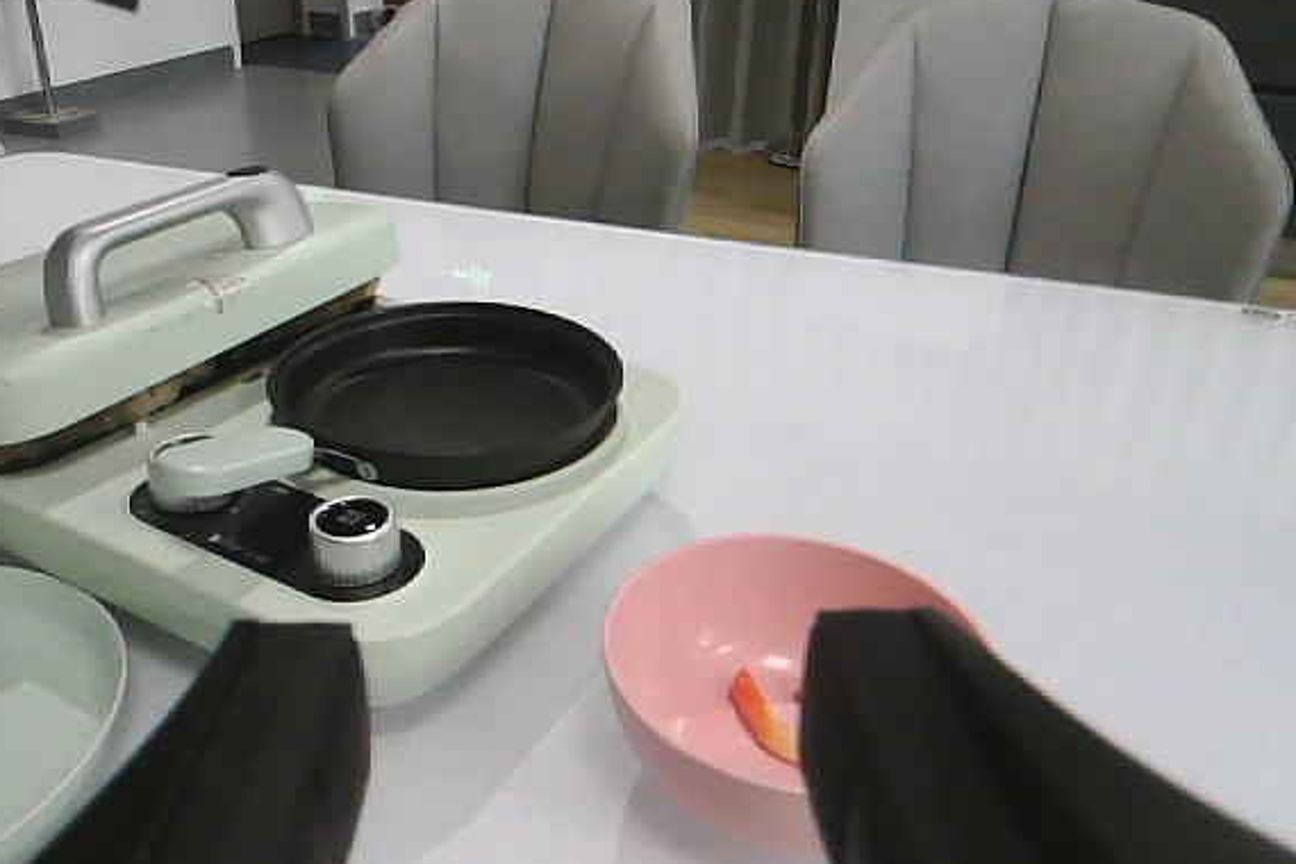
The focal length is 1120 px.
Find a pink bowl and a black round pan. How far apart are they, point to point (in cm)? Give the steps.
Pink bowl: at (721, 605), depth ≈ 42.1 cm
Black round pan: at (449, 394), depth ≈ 54.3 cm
Gap in the image plane ≈ 14.0 cm
Depth gap = 54.3 − 42.1 = 12.2 cm
Straight-line distance = √(gap in the image plane² + depth gap²) = √(14.0² + 12.2²) = 18.6 cm
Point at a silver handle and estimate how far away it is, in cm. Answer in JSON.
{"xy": [262, 201], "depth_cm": 53.9}
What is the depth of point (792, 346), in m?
0.74
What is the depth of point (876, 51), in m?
1.23
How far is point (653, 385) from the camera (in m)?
0.55
